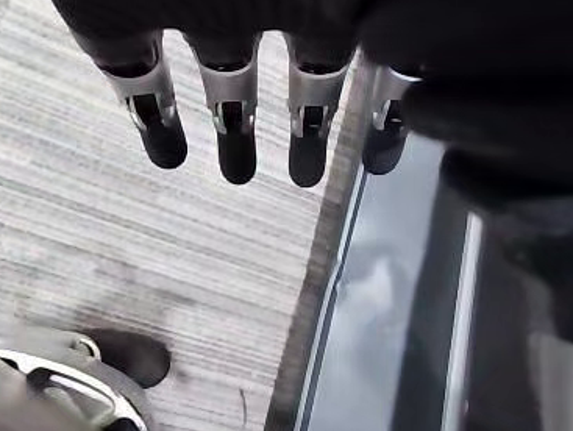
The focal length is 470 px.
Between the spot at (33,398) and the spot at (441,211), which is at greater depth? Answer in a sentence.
Depth comparison of the spot at (33,398) and the spot at (441,211): the farther is the spot at (441,211).

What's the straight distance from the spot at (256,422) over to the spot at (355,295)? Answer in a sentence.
The spot at (355,295) lies at a distance from the spot at (256,422) of about 0.210 m.

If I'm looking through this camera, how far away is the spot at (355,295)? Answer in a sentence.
In this image, the depth of the spot at (355,295) is roughly 0.512 m.

